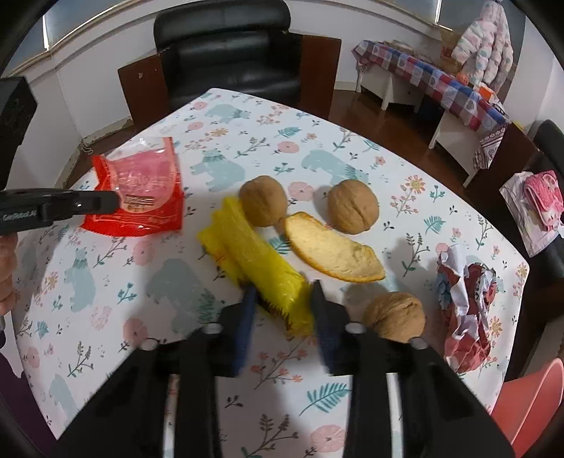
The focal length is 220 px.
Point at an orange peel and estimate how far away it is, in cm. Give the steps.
Location: (328, 250)
Endpoints: (283, 226), (382, 279)
Size in the image = √((382 − 283)² + (279 − 226)²) = 112 px
Physical size ≈ 7.1 cm
Depth = focal length × physical size ÷ size in the image = 220 × 7.1 ÷ 112 = 13.9 cm
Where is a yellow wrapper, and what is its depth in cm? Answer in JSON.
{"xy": [254, 261], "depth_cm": 11.8}
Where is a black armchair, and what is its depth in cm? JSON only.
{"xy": [229, 53], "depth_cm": 84.8}
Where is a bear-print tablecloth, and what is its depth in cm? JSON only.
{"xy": [219, 169], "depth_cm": 19.3}
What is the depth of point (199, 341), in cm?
6.8
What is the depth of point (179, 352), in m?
0.064
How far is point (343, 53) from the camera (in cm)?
125.4
